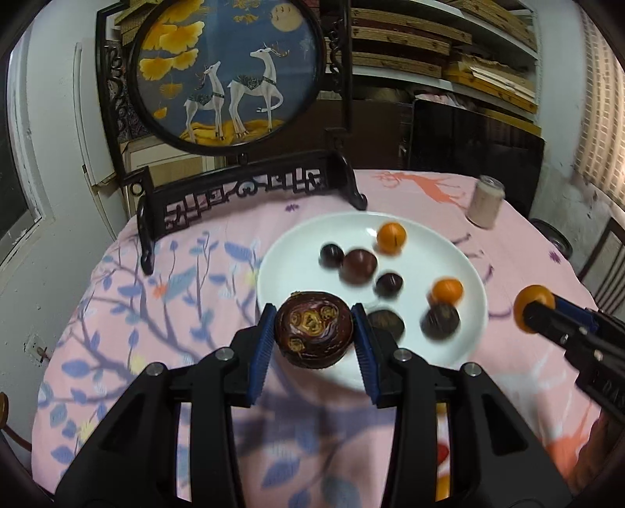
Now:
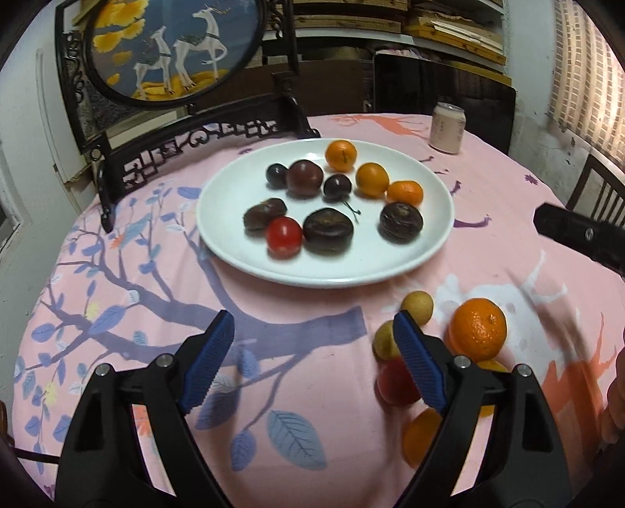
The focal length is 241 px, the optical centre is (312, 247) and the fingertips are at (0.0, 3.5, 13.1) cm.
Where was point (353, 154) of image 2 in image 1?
[403, 238]
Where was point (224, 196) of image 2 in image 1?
[280, 273]
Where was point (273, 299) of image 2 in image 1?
[329, 388]
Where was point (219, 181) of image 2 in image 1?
[276, 254]
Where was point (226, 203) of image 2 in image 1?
[282, 279]
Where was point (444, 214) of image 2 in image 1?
[479, 313]
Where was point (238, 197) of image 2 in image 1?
[292, 272]
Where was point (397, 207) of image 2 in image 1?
[441, 310]
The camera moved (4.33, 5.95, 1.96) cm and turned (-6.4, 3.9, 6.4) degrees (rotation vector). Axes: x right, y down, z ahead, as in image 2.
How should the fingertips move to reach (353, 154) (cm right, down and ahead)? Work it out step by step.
In image 1: (403, 238)
Lens distortion: too large to triangulate
Depth by eye ~ 28.0 cm
Right of the camera ~ 5.1 cm
Down from the camera ~ -11.5 cm
From the fingertips = (right, down, depth) - fingertips = (5.1, -11.5, 28.0) - (0.0, 3.5, 13.1) = (5.1, -15.0, 14.9) cm
Between the fingers? no
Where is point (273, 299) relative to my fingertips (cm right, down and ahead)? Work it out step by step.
In image 1: (329, 388)
Lens distortion: too large to triangulate
Depth by eye ~ 17.6 cm
Right of the camera = (x - centre x) * depth / focal length = (273 - 312) * 17.6 / 241 = -2.8 cm
Down from the camera = (y - centre y) * depth / focal length = (299 - 247) * 17.6 / 241 = 3.8 cm
From the fingertips = (right, down, depth) - fingertips = (-2.8, 3.8, 17.6) - (0.0, 3.5, 13.1) = (-2.8, 0.3, 4.5) cm
Between the fingers? no
